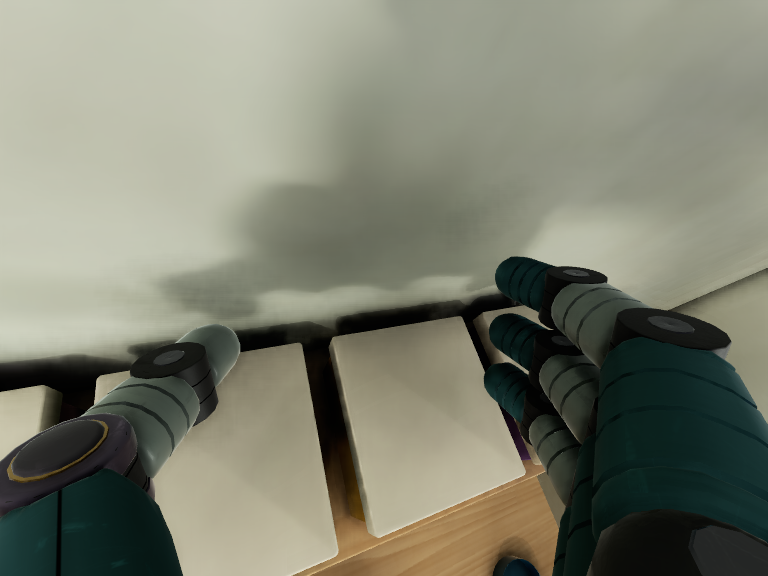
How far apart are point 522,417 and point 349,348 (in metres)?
0.132

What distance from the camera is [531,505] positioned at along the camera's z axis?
915mm

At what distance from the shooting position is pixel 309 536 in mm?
194

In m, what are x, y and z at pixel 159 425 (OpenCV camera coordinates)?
(-0.087, 0.053, 0.125)

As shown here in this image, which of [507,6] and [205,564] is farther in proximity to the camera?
[205,564]

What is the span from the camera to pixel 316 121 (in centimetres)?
11.8

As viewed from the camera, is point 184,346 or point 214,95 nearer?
point 214,95

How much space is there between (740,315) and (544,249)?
857mm

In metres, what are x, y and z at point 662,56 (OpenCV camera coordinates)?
(0.116, -0.096, 0.135)

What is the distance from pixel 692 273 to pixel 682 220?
33.3 centimetres

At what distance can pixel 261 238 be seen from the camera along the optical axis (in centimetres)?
16.6

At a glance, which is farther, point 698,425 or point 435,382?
point 435,382

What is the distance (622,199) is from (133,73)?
286mm

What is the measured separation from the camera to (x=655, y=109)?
16.3 cm

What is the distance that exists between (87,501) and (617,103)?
24.5 cm

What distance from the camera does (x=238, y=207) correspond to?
0.143 metres

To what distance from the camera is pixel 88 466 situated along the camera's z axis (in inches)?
3.82

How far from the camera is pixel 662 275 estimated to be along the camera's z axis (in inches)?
19.53

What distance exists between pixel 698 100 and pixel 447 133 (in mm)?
139

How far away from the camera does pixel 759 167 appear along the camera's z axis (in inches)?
10.04

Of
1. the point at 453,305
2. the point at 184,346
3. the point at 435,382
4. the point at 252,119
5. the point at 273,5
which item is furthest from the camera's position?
the point at 453,305

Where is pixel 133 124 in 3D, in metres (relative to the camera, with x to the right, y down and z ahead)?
(-0.079, -0.051, 0.102)

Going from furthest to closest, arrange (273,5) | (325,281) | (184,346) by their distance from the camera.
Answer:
(325,281) > (184,346) > (273,5)
